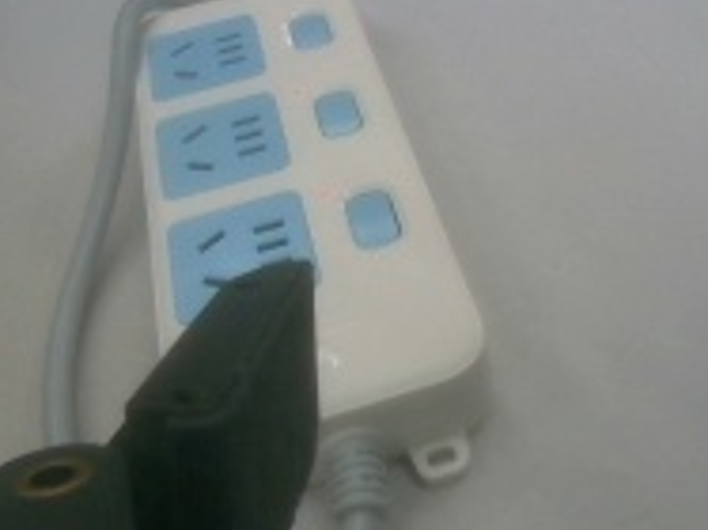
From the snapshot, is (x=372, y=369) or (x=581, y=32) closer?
(x=372, y=369)

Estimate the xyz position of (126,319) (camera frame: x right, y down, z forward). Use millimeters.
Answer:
(-60, 15, 232)

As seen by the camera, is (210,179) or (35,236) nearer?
(210,179)

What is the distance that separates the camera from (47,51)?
12.70 inches

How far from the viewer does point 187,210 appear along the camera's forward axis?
0.699 feet

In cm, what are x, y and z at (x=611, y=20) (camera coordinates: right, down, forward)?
(9.0, -8.5, 27.8)

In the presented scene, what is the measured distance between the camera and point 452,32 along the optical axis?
0.946 feet

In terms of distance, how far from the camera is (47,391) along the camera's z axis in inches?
8.54

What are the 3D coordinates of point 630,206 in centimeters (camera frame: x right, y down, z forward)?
(7.9, -1.7, 22.6)

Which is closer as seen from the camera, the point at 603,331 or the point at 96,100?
the point at 603,331

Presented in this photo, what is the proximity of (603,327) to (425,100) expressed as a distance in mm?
103

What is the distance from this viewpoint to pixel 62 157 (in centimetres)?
28.1

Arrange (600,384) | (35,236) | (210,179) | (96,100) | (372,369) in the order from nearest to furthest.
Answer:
(372,369) < (600,384) < (210,179) < (35,236) < (96,100)

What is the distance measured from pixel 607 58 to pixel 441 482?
15.7 cm

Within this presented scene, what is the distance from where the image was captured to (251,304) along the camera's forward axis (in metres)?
0.094

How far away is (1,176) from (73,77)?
0.164 ft

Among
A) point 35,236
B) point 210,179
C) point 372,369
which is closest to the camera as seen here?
point 372,369

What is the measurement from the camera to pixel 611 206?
227 millimetres

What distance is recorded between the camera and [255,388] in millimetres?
79

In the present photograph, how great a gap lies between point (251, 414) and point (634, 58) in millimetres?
228

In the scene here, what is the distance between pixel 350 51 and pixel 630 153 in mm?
89

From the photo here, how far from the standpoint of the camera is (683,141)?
237 mm

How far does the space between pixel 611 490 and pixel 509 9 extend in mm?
183
